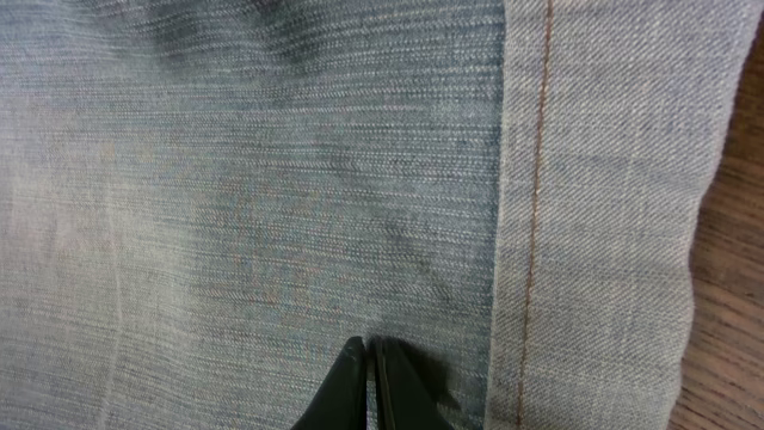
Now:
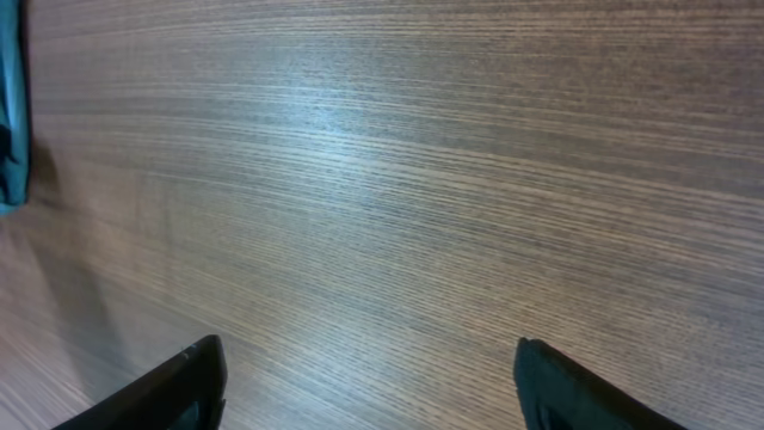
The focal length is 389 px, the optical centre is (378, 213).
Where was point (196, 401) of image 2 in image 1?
on the gripper
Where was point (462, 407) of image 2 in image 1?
out of view
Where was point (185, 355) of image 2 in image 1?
on the gripper
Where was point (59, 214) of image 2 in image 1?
out of view
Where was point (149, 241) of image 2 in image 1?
out of view
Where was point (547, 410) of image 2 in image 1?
on the gripper
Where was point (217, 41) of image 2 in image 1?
out of view
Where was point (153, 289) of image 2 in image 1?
out of view
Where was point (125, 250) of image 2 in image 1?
out of view
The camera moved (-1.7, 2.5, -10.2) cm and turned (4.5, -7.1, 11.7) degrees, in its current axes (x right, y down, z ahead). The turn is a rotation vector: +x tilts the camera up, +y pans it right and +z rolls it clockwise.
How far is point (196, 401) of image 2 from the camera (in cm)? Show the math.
Match in image 1: it moves with the camera, so can't triangulate
Estimated depth ≈ 7.9 cm
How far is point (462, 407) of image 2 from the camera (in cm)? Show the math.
Match in image 1: out of view, so can't triangulate
Estimated depth ≈ 20.4 cm
